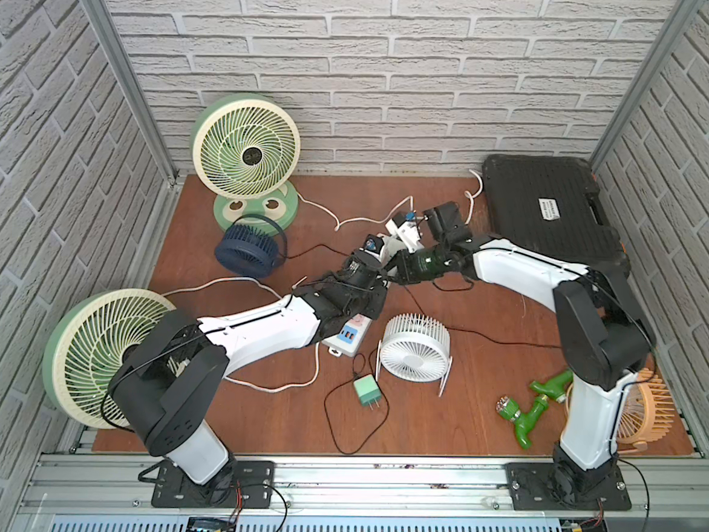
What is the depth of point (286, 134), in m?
0.967
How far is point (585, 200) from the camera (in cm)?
108.3
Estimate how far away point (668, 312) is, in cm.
95.1
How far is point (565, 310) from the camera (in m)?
0.523
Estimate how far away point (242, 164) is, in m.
0.939
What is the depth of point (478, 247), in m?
0.706
